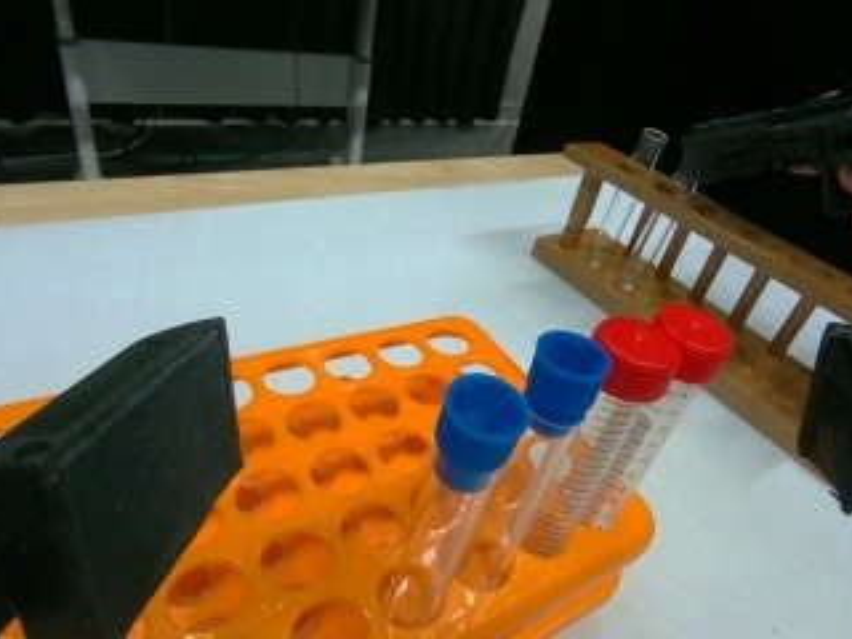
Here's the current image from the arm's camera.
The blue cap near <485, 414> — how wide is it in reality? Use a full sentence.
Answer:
From the image, the width of the blue cap near <485, 414> is estimated at 1.4 cm.
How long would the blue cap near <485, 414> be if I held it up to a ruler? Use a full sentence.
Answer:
At its longest, the blue cap near <485, 414> measures roughly 2.1 cm.
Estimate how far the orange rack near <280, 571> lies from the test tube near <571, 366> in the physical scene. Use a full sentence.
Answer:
Between the test tube near <571, 366> and the orange rack near <280, 571>, the distance is 9.7 cm.
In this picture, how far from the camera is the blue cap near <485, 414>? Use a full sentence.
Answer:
Along the camera's viewing axis, the blue cap near <485, 414> is 10.8 cm out.
